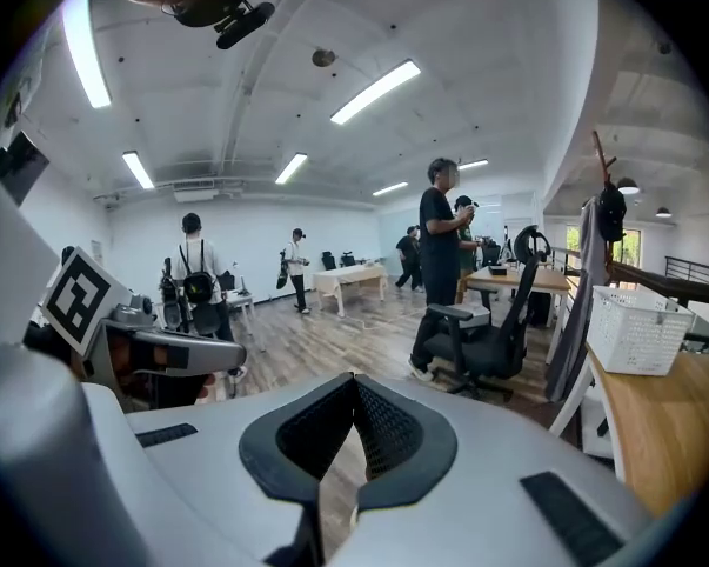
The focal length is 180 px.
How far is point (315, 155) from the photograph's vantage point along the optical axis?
3.696 meters

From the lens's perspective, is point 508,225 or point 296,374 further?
point 508,225

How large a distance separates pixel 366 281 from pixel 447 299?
2631 mm

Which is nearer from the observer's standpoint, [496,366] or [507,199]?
[496,366]

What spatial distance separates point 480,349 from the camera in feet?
2.804

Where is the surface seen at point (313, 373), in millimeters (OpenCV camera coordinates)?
(-404, 882, 1605)

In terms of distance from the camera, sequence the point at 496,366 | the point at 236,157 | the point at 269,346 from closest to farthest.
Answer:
the point at 496,366 → the point at 269,346 → the point at 236,157

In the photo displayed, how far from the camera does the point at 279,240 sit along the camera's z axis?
176.78 inches

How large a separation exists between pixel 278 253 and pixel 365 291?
2.541 m

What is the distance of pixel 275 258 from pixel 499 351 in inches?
189.81

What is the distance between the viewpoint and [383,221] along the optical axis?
20.767 feet

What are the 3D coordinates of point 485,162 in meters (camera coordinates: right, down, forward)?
(2.829, -2.629, 2.905)

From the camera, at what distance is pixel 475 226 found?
4.219 metres

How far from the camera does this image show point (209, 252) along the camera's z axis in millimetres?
1304

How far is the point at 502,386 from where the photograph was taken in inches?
36.88

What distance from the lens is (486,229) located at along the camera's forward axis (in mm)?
4048

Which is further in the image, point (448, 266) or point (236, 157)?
point (236, 157)

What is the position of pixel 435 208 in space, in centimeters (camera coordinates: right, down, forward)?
(57.5, -53.1, 114.4)

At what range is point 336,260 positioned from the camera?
18.646 feet

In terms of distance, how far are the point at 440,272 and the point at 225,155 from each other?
13.630ft

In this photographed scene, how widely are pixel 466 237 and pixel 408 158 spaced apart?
12.636ft

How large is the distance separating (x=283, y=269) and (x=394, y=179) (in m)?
4.751

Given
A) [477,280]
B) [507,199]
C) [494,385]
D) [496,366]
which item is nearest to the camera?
[496,366]
